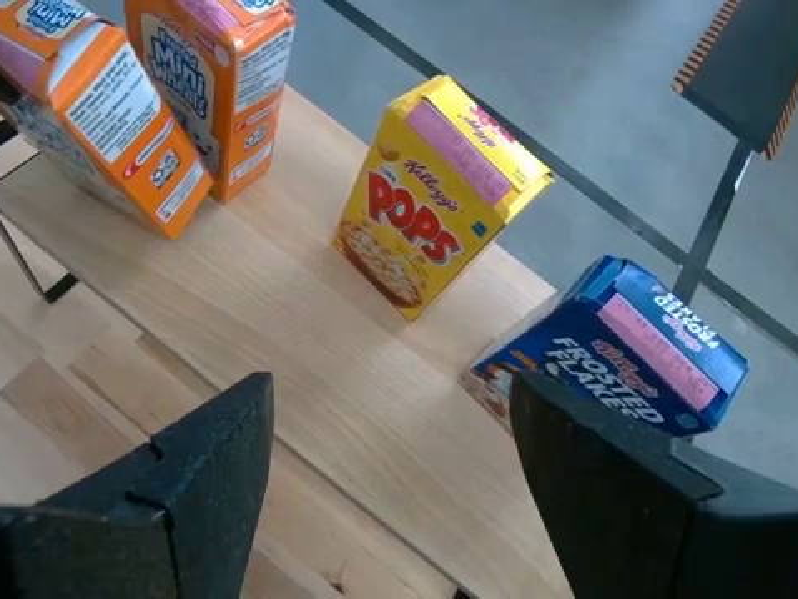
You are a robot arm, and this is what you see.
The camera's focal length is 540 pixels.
the yellow cereal box seen at (449, 180) broader than 4cm
1: Yes
2: No
Answer: 1: Yes
